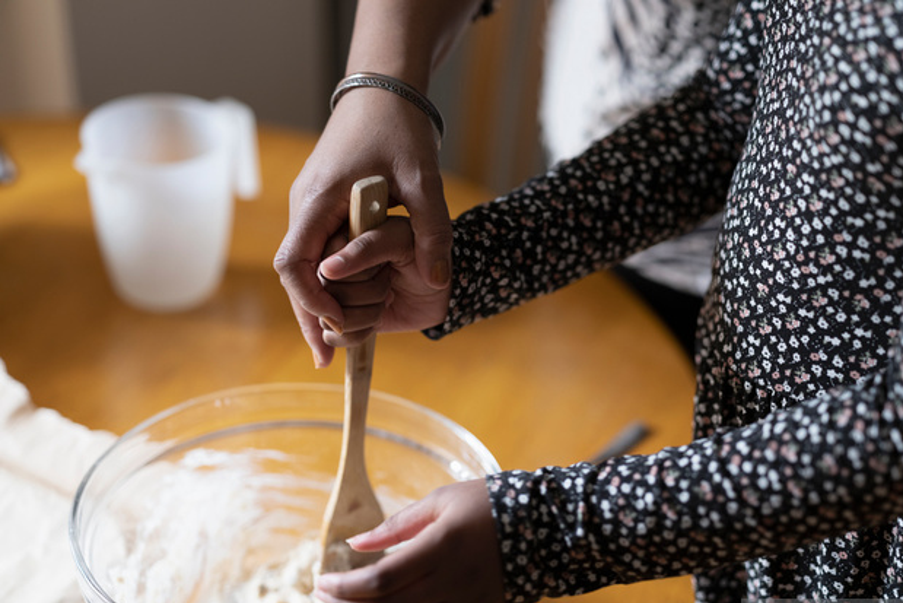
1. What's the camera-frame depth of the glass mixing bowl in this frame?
Around 937 millimeters.
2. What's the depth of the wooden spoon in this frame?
Around 853 millimeters.
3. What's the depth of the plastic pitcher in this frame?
Around 1063 millimeters.
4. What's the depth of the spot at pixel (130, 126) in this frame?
Around 1136 millimeters.
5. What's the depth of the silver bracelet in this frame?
Around 839 millimeters.
